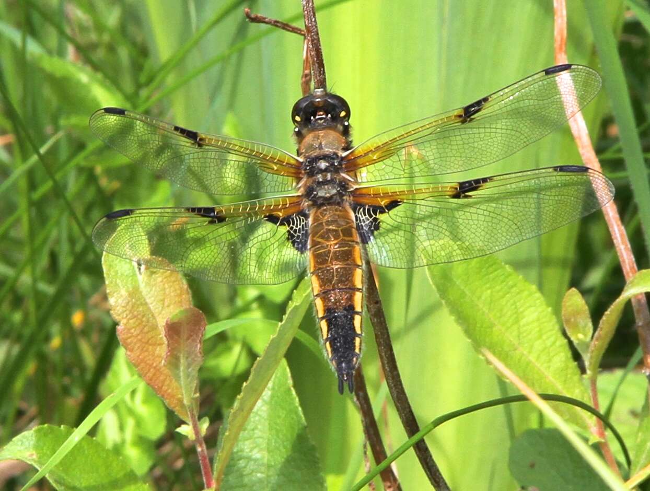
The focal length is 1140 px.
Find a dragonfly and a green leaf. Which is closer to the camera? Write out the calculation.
Dragonfly: pixel (351, 197), depth: about 17.7 cm
Green leaf: pixel (511, 326), depth: about 14.6 cm
Depths: 14.6 < 17.7
Closer: green leaf
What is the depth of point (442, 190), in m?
0.170
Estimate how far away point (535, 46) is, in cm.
16.5
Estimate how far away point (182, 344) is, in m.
0.128
